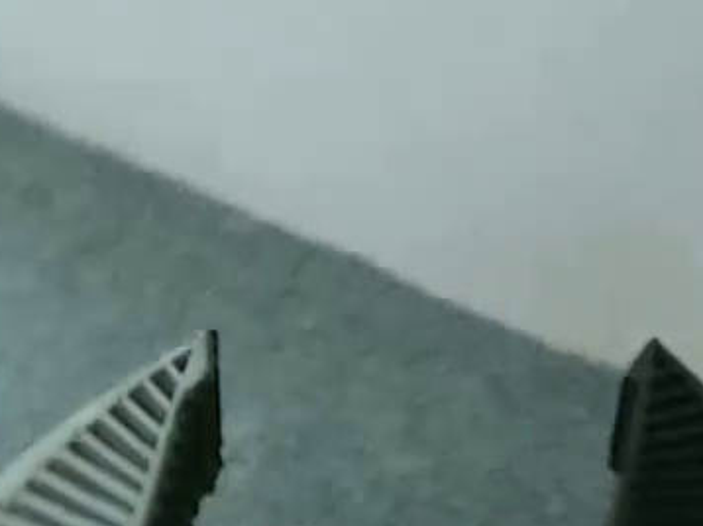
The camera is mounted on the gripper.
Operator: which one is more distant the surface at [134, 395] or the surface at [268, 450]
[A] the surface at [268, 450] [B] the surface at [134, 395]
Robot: A
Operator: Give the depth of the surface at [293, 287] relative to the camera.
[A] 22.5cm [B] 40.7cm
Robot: B
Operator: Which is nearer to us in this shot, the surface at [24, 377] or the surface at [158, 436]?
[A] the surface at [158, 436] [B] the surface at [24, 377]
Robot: A
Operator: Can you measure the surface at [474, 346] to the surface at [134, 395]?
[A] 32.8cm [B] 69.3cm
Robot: A
